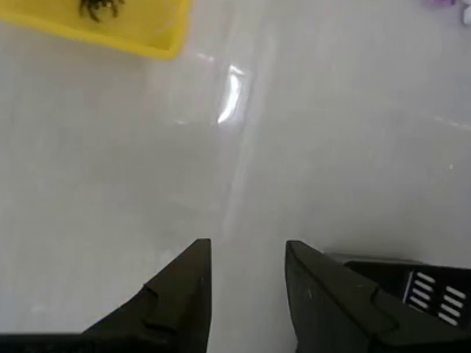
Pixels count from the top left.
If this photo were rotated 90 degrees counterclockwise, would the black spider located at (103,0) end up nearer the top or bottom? bottom
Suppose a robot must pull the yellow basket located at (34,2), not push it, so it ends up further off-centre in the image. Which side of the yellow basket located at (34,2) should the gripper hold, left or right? left
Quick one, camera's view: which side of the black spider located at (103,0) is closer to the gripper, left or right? right
